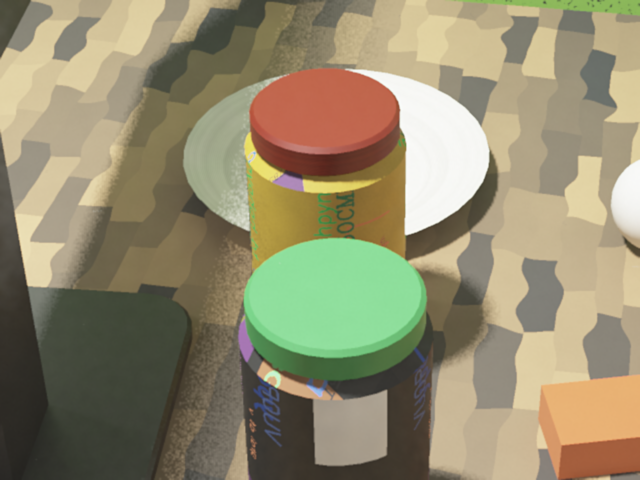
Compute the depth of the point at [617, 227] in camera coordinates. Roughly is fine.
around 83 cm

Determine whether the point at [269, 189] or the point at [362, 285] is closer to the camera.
the point at [362, 285]

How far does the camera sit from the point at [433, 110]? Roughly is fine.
around 89 cm

